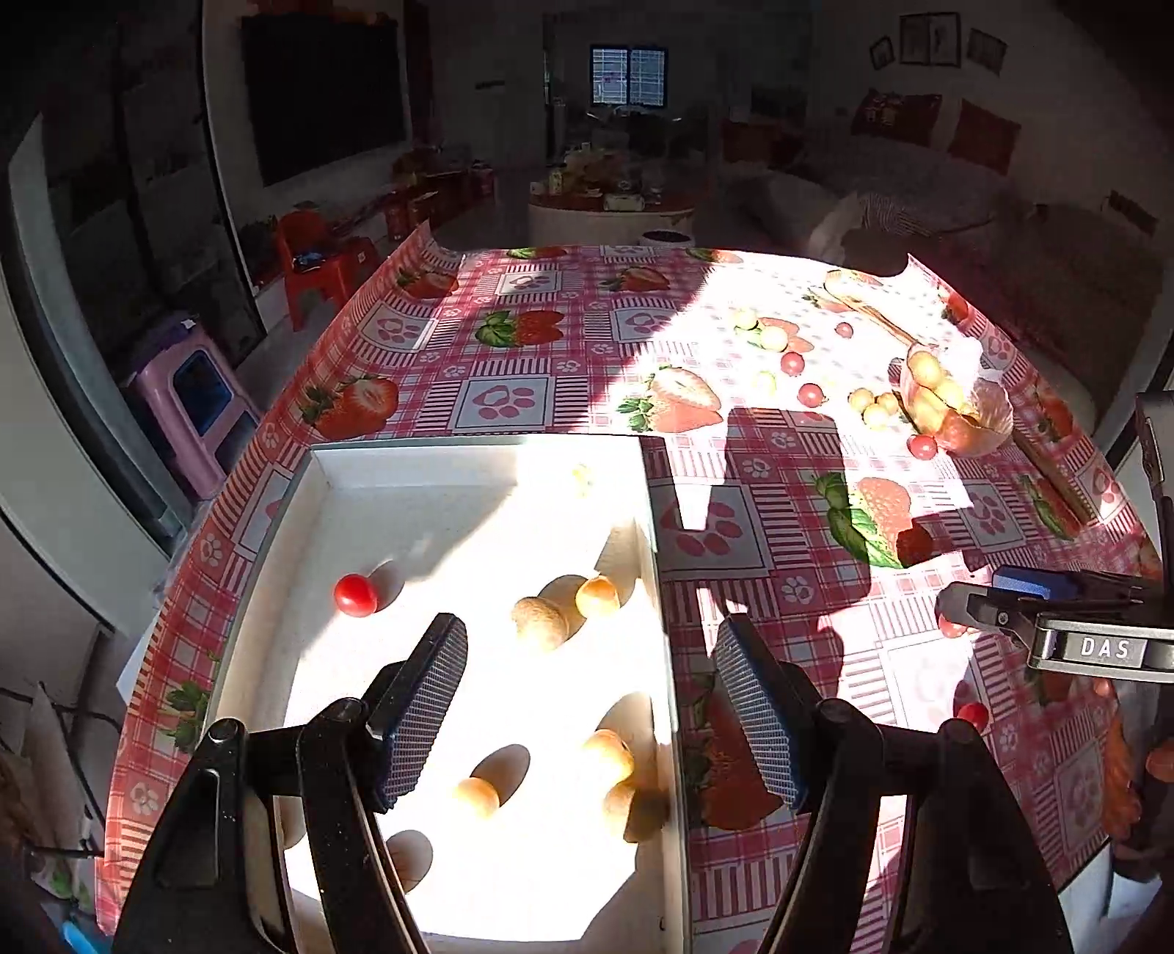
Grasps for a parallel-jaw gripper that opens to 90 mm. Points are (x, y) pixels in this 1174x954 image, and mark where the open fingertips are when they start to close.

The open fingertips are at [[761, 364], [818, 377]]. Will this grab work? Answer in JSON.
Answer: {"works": true}

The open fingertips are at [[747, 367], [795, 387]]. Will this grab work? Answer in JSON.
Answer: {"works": false, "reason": "misses"}

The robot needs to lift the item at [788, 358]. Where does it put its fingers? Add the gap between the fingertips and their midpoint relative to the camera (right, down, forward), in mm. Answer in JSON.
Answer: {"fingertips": [[768, 360], [813, 381]], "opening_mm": 46, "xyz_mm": [179, -118, 367]}

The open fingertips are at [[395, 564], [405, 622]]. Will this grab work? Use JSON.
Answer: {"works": false, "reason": "misses"}

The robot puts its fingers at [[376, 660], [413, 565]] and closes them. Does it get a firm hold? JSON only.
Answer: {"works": false, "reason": "misses"}

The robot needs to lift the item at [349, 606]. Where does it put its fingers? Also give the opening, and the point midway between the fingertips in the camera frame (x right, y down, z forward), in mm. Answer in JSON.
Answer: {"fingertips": [[332, 630], [392, 579]], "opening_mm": 44, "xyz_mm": [-121, 54, 213]}

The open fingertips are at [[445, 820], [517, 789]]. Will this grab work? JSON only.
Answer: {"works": true}

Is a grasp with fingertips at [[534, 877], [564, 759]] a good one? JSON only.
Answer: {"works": false, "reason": "misses"}

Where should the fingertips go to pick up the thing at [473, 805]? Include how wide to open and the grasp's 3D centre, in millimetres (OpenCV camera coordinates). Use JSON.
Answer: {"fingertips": [[468, 844], [490, 758]], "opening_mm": 41, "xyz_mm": [-46, 124, 154]}

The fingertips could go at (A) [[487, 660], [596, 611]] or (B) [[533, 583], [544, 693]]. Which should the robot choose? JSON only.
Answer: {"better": "B", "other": "blocked"}

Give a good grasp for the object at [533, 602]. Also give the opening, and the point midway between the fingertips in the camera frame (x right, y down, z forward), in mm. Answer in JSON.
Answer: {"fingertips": [[496, 643], [591, 627]], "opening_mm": 46, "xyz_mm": [-22, 63, 206]}

